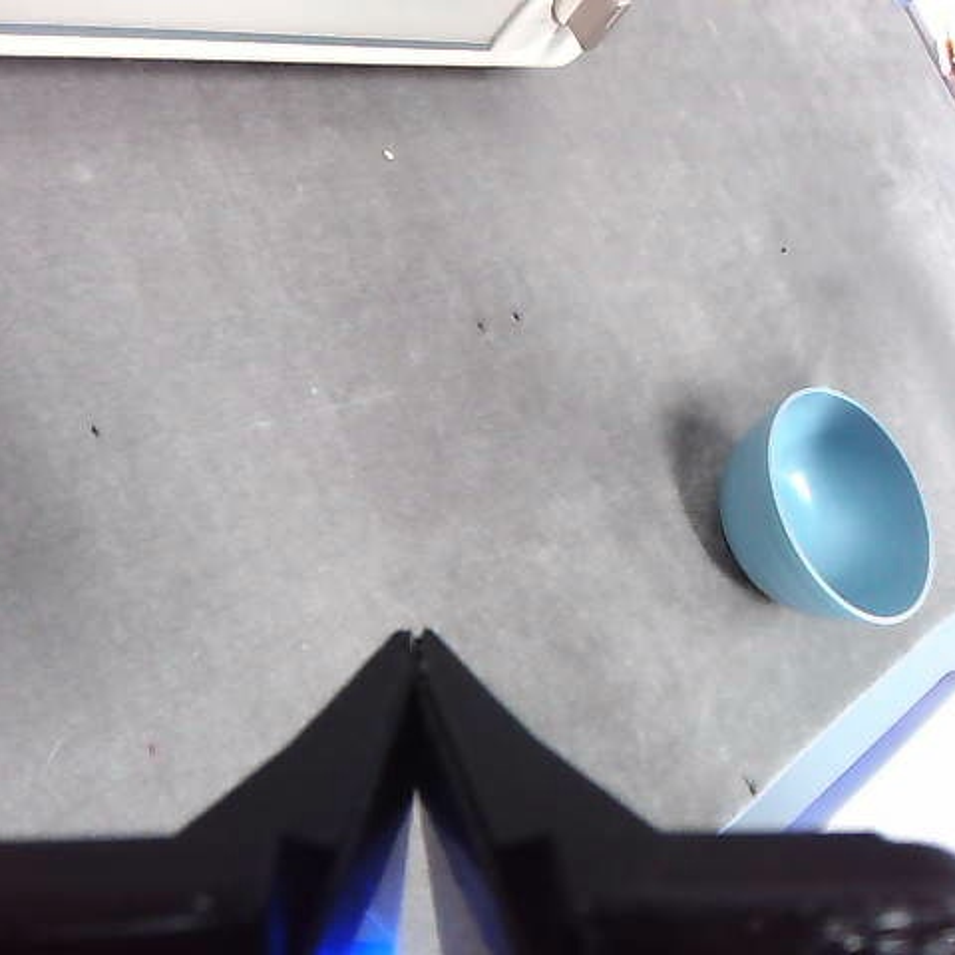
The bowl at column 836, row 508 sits 44.3 centimetres from the gripper's fingertips.
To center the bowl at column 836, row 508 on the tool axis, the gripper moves 23.2 centimetres right and 11.9 centimetres down.
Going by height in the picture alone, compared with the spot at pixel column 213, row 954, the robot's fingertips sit higher.
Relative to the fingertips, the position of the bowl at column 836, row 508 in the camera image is higher.
